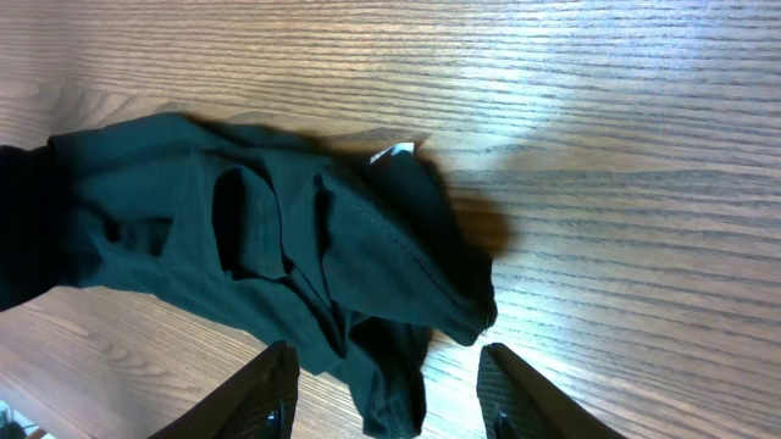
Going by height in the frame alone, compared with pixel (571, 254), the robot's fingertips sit lower.
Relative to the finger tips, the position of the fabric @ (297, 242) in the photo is higher.
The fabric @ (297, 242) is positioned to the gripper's left.
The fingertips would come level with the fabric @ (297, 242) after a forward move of 11.9 centimeters.
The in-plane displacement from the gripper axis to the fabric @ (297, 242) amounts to 5.0 centimeters left and 3.1 centimeters down.
